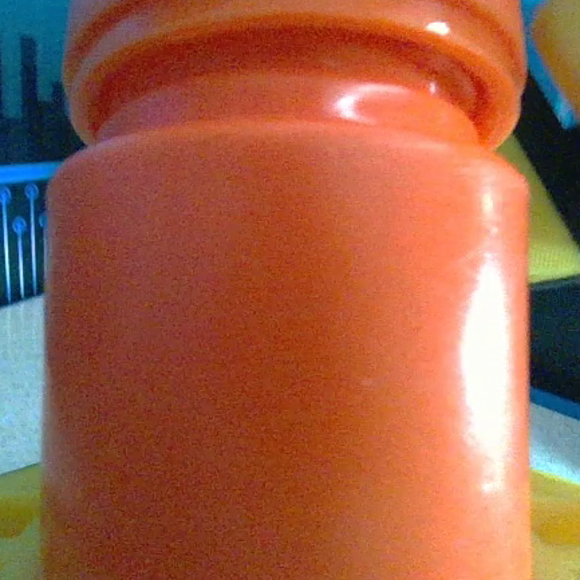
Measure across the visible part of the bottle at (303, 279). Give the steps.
Actual span ≈ 4.8 cm
Edge pixels: (48, 279), (525, 279)
Apparent span = 525 − 48 = 477 px
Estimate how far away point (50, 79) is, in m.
0.603
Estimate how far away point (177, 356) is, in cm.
4.5
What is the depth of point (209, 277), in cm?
4.5
